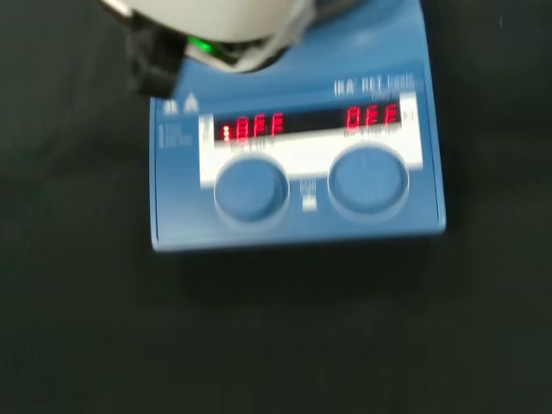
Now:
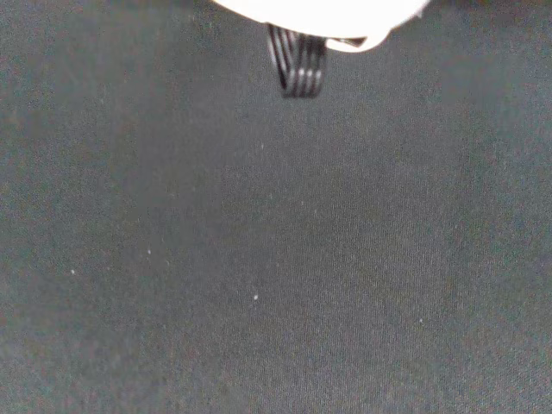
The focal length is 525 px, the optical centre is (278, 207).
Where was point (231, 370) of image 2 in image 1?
out of view
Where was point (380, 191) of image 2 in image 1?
out of view
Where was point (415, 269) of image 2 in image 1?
out of view
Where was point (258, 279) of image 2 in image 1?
out of view
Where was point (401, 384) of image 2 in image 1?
out of view
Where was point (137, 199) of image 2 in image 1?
out of view
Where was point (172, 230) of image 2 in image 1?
out of view
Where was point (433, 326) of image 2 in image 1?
out of view
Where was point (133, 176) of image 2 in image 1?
out of view
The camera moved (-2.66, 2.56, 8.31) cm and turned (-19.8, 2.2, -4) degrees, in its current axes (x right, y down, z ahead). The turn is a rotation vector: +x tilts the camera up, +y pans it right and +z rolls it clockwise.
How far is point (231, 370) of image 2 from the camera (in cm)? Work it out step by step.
Same point in image 1: out of view, so can't triangulate
Estimated depth ≈ 18.8 cm
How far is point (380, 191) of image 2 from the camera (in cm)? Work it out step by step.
Same point in image 1: out of view, so can't triangulate
Estimated depth ≈ 19.4 cm
